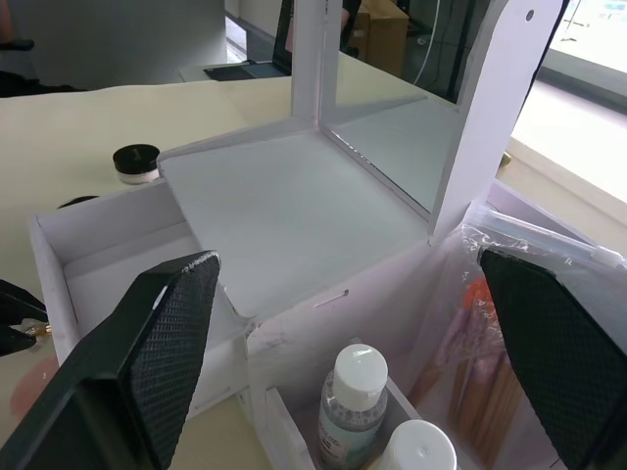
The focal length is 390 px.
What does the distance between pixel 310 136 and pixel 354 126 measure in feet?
0.136

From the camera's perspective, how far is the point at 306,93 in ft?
1.017

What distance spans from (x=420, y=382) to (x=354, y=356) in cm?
10.3

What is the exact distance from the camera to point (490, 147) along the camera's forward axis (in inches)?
7.49

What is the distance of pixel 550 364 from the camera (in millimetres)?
72

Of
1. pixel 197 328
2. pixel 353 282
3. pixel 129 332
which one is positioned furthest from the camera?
pixel 353 282

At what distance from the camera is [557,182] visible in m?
0.548

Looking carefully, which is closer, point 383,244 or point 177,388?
point 177,388

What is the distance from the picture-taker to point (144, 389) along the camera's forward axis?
61 millimetres

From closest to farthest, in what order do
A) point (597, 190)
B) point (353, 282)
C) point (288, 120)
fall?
1. point (353, 282)
2. point (288, 120)
3. point (597, 190)

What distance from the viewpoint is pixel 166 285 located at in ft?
0.235

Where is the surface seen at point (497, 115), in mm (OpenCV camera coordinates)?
(86, -53, 177)

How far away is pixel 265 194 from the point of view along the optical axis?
0.260m

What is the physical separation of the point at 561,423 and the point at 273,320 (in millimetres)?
133

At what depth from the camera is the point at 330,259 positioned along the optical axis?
0.212m

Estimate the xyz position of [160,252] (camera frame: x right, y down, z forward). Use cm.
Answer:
(-12.0, 1.9, 30.7)

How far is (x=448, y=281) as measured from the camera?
0.240 meters

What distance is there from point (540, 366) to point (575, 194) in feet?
1.846

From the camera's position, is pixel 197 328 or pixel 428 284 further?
pixel 428 284

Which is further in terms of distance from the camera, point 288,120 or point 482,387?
point 288,120

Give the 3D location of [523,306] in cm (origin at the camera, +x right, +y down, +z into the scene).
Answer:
(4.5, 1.7, 8.1)

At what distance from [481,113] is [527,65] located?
27 millimetres

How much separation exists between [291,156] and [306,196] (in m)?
0.055
